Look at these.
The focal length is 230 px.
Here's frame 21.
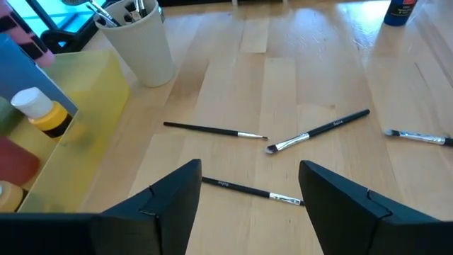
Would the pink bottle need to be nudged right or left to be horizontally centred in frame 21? Right
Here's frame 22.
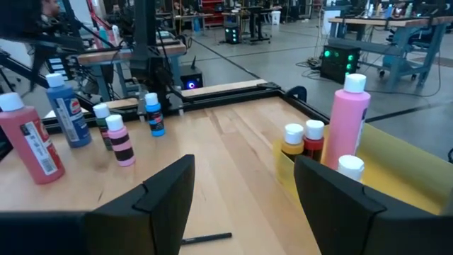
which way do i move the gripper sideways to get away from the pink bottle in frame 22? Left
